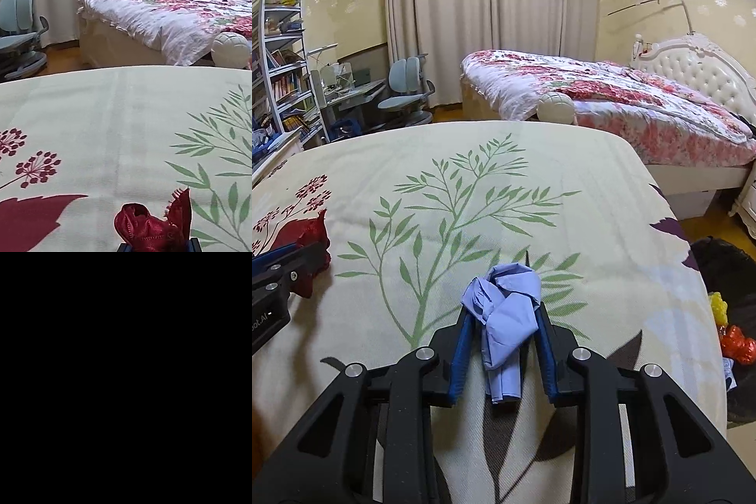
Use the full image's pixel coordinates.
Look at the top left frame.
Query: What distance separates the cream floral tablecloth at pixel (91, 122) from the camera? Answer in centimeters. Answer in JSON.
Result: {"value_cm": 25.6}
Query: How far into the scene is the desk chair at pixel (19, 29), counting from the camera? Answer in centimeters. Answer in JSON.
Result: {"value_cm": 219.6}
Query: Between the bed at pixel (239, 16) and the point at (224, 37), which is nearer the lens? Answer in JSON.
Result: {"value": "point at (224, 37)"}
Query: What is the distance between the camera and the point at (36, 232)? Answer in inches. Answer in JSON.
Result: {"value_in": 6.0}
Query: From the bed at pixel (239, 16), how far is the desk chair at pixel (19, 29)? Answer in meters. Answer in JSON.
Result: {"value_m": 2.072}
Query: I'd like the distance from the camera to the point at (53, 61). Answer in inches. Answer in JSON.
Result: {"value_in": 96.7}
